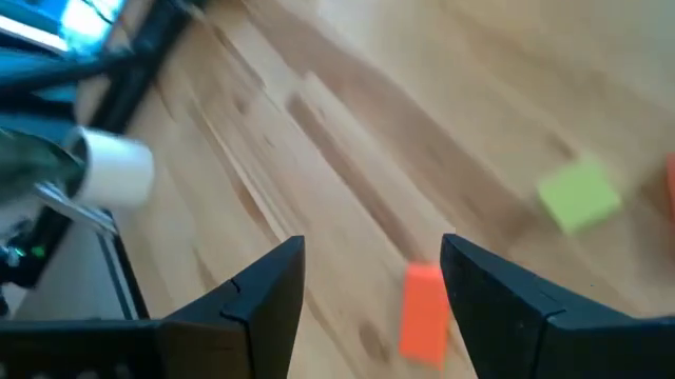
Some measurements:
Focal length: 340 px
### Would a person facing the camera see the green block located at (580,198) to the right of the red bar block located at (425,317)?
no

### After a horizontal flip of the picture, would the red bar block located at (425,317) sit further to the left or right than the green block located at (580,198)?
right

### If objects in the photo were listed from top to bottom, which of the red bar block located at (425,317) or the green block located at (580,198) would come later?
the red bar block

